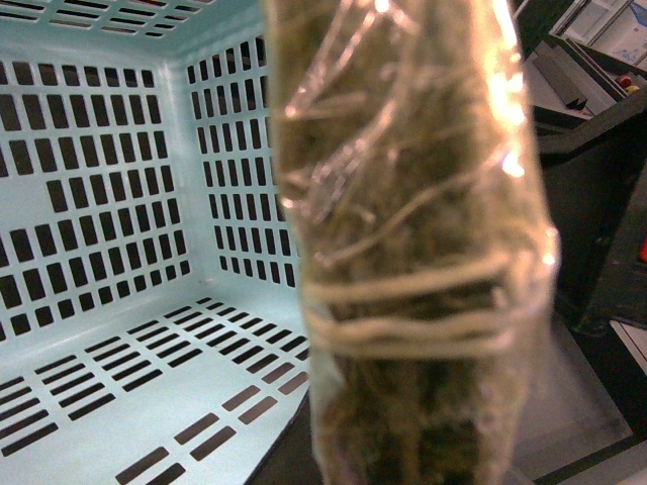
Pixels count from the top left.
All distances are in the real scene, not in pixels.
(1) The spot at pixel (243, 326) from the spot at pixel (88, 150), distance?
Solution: 0.167 m.
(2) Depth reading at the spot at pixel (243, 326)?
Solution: 0.307 m.
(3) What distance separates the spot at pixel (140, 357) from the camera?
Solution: 0.275 m.
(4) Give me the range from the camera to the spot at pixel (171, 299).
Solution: 0.344 m.
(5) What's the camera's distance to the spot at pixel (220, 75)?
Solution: 0.292 m.
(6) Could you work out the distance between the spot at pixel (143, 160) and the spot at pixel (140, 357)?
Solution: 0.144 m.
